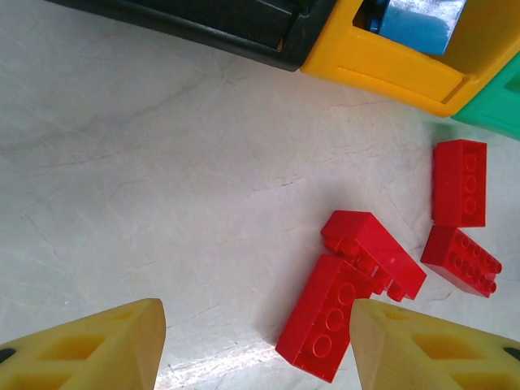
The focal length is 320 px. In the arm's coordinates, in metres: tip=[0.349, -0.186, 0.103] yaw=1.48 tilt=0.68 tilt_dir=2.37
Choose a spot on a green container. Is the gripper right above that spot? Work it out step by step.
Green container: pixel (493, 110)
Spot straight below the gripper: (185, 272)
Offset right in the image ≈ 0.197 m
Offset up in the image ≈ 0.098 m
Image right, in the arm's axes = (cos(yaw), sin(yaw)) = (cos(1.48), sin(1.48)) = (0.091, 0.996)
Image up, in the arm's axes = (-sin(yaw), cos(yaw)) = (-0.996, 0.091)
Move = offset right × image right + offset up × image up = 0.197 × (0.091, 0.996) + 0.098 × (-0.996, 0.091) = (-0.080, 0.205) m
New position = tip + move = (0.349, -0.186) + (-0.080, 0.205) = (0.269, 0.019) m
Distance to move = √((-0.080)² + 0.205²) = 0.220 m
Lined up (within 0.02 m)? 0.220 ≥ 0.02, so no
